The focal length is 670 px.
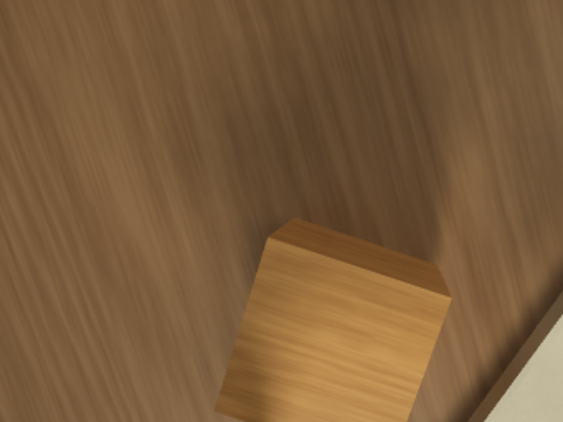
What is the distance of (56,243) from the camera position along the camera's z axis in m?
0.227

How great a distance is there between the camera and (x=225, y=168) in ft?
0.709

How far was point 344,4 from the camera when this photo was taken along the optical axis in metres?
0.206

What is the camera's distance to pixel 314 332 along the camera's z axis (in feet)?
0.550

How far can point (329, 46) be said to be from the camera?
208mm

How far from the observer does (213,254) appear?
0.219 meters

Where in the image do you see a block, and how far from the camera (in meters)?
(334, 342), 0.167 meters

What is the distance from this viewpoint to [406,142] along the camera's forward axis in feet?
0.677

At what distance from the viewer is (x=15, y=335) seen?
232 mm

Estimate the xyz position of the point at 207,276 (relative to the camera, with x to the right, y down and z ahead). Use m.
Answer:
(-0.023, 0.021, 0.220)
